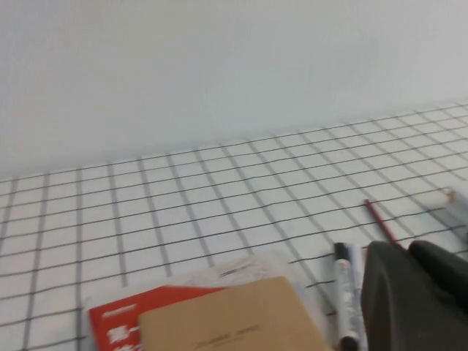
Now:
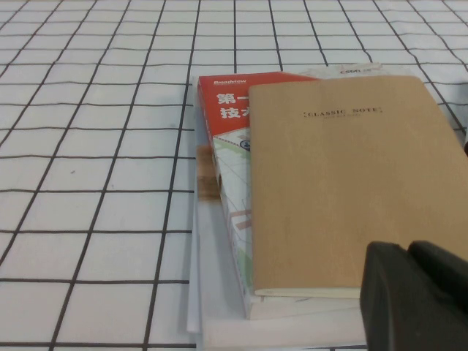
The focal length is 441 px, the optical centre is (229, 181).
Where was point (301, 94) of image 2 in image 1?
[188, 321]
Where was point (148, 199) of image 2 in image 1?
out of view
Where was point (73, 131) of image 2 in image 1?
out of view
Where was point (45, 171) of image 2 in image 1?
out of view
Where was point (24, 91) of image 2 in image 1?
out of view
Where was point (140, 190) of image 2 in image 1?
out of view
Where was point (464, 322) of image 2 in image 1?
on the gripper
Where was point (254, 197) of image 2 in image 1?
out of view
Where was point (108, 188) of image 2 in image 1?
out of view
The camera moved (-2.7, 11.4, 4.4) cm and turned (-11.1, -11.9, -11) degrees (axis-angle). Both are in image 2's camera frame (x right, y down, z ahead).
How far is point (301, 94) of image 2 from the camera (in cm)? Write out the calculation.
Same point in image 1: (188, 321)
Lens distortion: small
Without the rotation = (188, 321) rotated by (11.1, 11.9, 11) degrees = (263, 230)
Parallax in y = 230 - 94 = 136 px
Pixels from centre = 230 - 181 = 49 px
Depth = (focal length * move down - pixels from centre * move ahead) / parallax = (441 * 11.4 - 49 * 4.4) / 136 = (5027.4 - 215.6) / 136 = 4811.8 / 136 = 35.4 cm
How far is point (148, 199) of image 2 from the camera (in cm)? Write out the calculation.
Same point in image 1: out of view, so can't triangulate
Depth by eye ~ 31.3 cm
